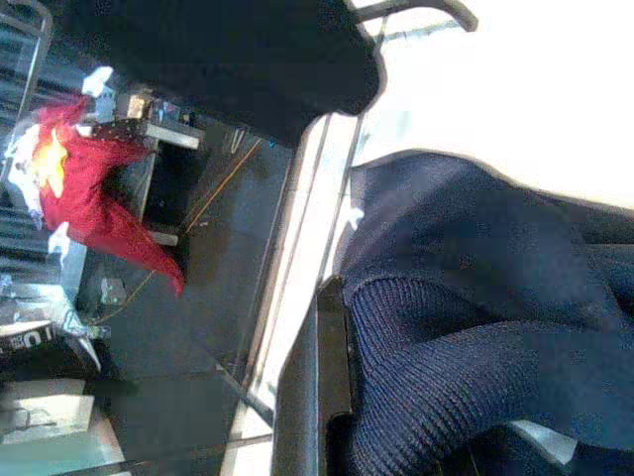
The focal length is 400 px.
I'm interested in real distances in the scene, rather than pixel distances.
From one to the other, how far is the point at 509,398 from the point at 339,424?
1.07 inches

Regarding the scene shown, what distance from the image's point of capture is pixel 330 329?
0.239 feet

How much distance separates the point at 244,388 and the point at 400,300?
122.6 cm

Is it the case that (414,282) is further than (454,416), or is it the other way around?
(414,282)

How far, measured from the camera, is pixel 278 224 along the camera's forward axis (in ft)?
4.009

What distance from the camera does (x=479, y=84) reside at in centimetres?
82.0

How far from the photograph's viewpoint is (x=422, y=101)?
0.912 metres

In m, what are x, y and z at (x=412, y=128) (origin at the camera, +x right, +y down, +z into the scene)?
(0.225, -0.235, 0.918)

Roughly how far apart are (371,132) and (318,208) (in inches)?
9.75

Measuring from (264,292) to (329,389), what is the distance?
1.186 meters

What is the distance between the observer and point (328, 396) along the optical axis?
6.4 centimetres

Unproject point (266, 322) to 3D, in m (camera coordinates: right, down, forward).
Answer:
(-0.142, 0.273, 1.193)

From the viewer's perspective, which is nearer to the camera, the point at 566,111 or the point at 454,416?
the point at 454,416

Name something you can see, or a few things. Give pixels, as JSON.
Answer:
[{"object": "dark navy garment", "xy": [475, 327]}]

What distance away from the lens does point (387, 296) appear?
0.076m

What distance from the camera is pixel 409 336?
70mm

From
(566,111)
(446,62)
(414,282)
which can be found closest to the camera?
(414,282)

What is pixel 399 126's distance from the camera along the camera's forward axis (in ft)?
3.101
